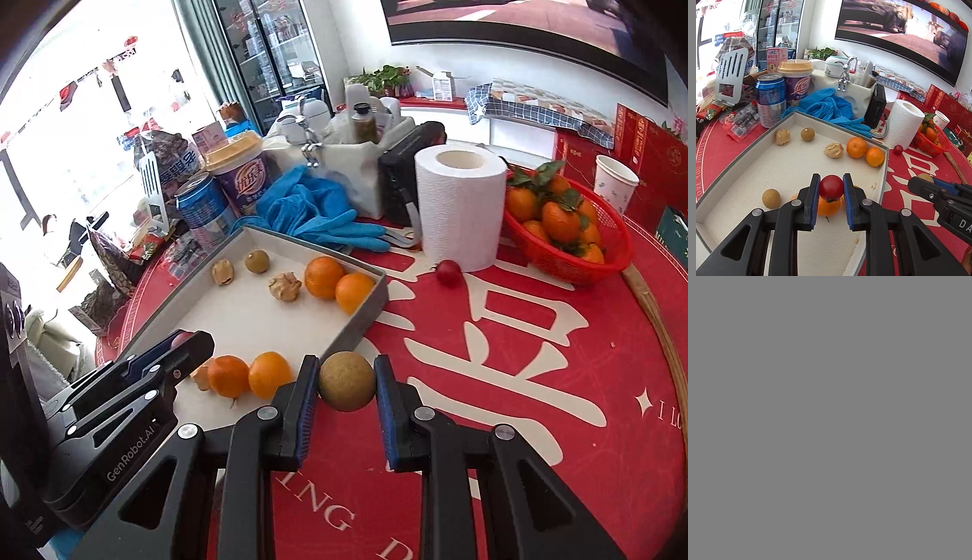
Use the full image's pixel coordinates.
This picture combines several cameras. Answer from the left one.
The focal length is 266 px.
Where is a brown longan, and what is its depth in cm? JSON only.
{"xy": [347, 381], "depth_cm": 10.1}
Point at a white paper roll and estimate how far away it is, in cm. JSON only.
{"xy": [460, 210], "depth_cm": 18.5}
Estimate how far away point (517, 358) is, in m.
0.168
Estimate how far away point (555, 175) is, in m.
0.176
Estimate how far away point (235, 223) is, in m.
0.312
